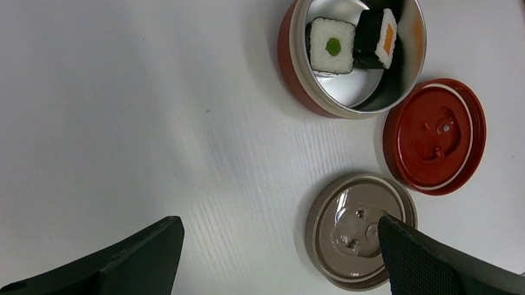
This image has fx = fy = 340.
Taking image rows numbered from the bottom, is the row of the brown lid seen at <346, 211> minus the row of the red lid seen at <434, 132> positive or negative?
Negative.
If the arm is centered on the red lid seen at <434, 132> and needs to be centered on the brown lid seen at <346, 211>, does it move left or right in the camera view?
Left.
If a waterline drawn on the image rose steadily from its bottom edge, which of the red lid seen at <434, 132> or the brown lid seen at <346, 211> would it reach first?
The brown lid.
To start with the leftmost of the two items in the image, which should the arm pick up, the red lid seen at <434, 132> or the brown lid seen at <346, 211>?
The brown lid.
